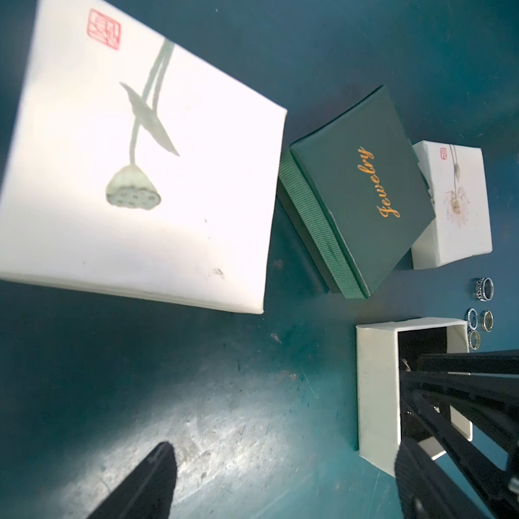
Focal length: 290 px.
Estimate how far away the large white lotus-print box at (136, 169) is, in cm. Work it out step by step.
Actual size ≈ 8.6 cm
Edge pixels: (119, 295), (156, 32)
Size in pixels = √((156 − 119)² + (295 − 32)²) = 266 px
Depth = focal length × actual size / size in pixels = 290 × 8.6 / 266 = 9.4 cm
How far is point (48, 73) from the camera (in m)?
0.09
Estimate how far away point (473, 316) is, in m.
0.28
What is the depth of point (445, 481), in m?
0.07
